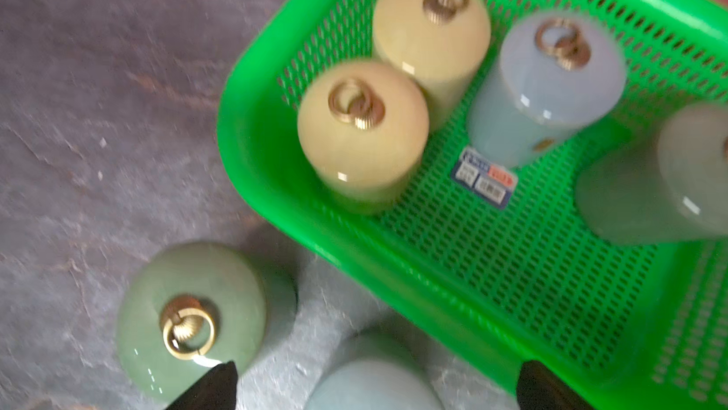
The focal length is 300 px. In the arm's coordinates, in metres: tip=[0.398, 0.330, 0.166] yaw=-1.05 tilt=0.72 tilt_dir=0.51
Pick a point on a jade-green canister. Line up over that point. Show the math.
Jade-green canister: pixel (208, 306)
Going straight down, the gripper lands at: (371, 329)
Error right in the image: about -0.085 m
Error up in the image: about 0.019 m
Image right, in the arm's axes = (cos(yaw), sin(yaw)) = (cos(-1.05), sin(-1.05)) = (0.498, -0.867)
Image up, in the arm's axes = (-sin(yaw), cos(yaw)) = (0.867, 0.498)
Move = error right * image right + error up * image up = -0.085 * (0.498, -0.867) + 0.019 * (0.867, 0.498) = (-0.026, 0.083) m
Target = tip + move = (0.398, 0.330) + (-0.026, 0.083) = (0.372, 0.413) m
Length of the move = sqrt((-0.026)^2 + 0.083^2) = 0.087 m
Lined up to begin with (within 0.02 m)? 0.087 >= 0.02, so no
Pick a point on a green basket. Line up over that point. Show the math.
Green basket: pixel (666, 328)
Going straight down, the gripper lands at: (371, 329)
Error right in the image: about 0.230 m
Error up in the image: about 0.004 m
Image right, in the arm's axes = (cos(yaw), sin(yaw)) = (cos(-1.05), sin(-1.05)) = (0.498, -0.867)
Image up, in the arm's axes = (-sin(yaw), cos(yaw)) = (0.867, 0.498)
Move = error right * image right + error up * image up = 0.230 * (0.498, -0.867) + 0.004 * (0.867, 0.498) = (0.118, -0.197) m
Target = tip + move = (0.398, 0.330) + (0.118, -0.197) = (0.516, 0.133) m
Length of the move = sqrt(0.118^2 + (-0.197)^2) = 0.230 m
Lined up to begin with (within 0.02 m)? 0.230 >= 0.02, so no
